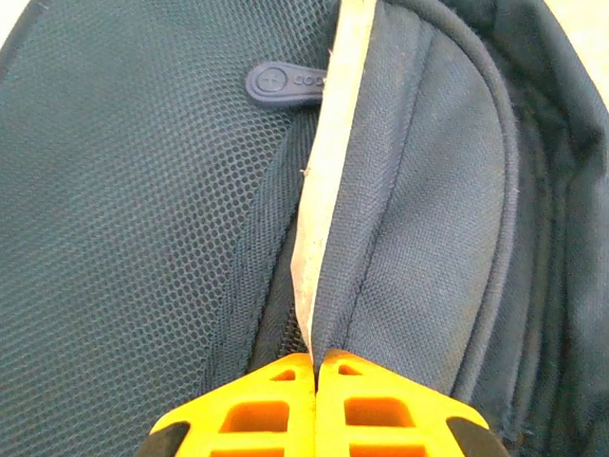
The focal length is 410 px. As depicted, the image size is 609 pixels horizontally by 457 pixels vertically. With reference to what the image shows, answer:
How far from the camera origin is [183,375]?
102mm

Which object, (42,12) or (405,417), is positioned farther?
(42,12)

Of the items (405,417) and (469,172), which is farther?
(469,172)

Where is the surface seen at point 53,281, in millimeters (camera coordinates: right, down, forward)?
(-67, 14, 110)

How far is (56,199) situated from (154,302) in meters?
0.042

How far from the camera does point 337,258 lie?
9.3cm

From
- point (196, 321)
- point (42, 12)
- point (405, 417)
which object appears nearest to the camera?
point (405, 417)

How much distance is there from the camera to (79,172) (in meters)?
0.116

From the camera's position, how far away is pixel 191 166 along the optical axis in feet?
0.363

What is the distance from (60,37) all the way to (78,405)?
4.31 inches

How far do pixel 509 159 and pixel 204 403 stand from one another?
10.0 cm

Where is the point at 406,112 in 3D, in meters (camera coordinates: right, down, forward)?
(0.028, -0.031, 0.111)

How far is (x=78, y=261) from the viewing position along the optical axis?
11.0 cm

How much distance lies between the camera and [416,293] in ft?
0.334

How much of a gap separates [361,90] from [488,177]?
0.043m

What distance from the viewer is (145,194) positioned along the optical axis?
0.111m

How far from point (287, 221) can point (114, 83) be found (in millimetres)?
69

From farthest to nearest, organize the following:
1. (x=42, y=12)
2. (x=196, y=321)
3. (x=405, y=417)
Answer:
(x=42, y=12)
(x=196, y=321)
(x=405, y=417)

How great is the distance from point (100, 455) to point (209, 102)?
0.094 metres

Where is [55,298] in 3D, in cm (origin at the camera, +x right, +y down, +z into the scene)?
(-6.5, 1.8, 10.9)

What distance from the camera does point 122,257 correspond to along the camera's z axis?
109 millimetres

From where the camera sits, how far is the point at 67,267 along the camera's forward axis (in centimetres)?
11.0
